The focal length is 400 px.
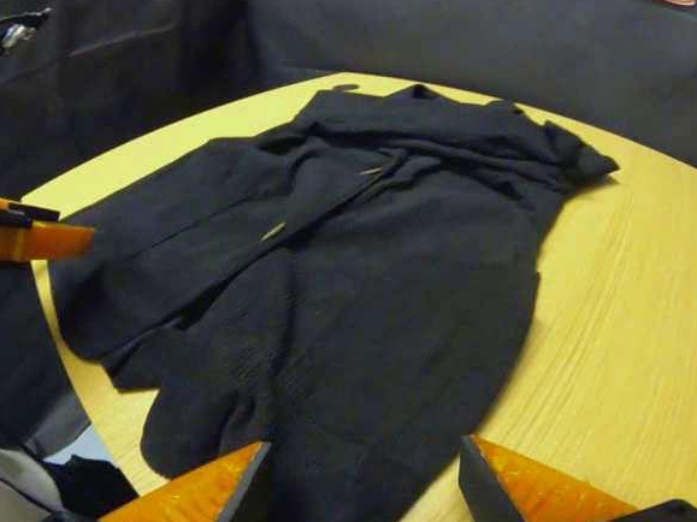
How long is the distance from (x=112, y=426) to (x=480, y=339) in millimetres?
229

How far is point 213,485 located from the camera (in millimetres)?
98

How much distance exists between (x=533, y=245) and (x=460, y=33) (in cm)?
59.7

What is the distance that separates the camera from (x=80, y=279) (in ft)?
0.93

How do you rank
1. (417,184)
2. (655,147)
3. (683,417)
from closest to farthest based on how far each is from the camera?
(683,417)
(417,184)
(655,147)

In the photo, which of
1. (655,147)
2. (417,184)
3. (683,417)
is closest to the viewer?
(683,417)

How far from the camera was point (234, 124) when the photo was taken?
0.55m

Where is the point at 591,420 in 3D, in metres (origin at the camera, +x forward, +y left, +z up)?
(0.170, -0.134, -0.093)

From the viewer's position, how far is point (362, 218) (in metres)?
0.30

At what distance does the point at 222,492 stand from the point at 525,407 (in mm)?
160

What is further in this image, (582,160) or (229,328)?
(582,160)

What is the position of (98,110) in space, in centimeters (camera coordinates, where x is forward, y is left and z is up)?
(73.7, 58.0, 43.1)

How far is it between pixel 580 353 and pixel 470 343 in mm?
74

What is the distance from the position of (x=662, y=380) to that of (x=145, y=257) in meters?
0.39

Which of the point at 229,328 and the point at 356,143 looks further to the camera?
the point at 356,143

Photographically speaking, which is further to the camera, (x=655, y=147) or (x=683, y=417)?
(x=655, y=147)

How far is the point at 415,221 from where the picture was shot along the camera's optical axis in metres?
0.30

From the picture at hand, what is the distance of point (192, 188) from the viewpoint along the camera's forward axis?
0.37 m

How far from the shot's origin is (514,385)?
194mm

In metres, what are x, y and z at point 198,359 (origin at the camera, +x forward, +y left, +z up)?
(0.211, 0.087, -0.061)

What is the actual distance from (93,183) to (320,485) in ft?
1.66

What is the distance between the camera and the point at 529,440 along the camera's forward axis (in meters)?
0.17

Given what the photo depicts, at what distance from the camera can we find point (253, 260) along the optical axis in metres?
0.28
